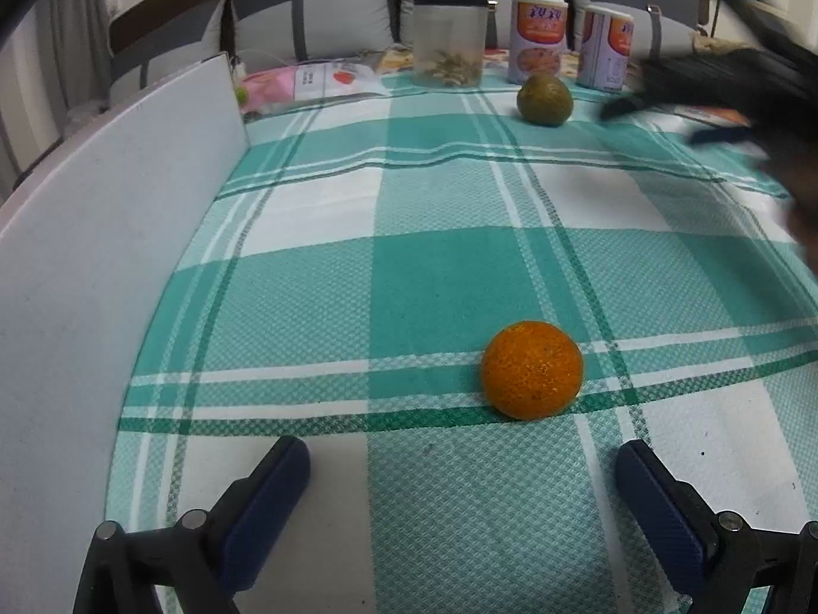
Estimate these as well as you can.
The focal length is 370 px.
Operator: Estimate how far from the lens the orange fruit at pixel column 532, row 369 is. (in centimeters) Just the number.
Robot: 10.5
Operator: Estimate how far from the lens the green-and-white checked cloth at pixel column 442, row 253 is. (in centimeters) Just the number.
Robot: 16.6
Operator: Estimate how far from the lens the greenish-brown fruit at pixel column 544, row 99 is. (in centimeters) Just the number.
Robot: 24.9
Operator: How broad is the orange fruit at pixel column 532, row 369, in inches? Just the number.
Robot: 1.3
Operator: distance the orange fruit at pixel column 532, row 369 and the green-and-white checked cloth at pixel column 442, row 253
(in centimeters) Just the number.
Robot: 8.3
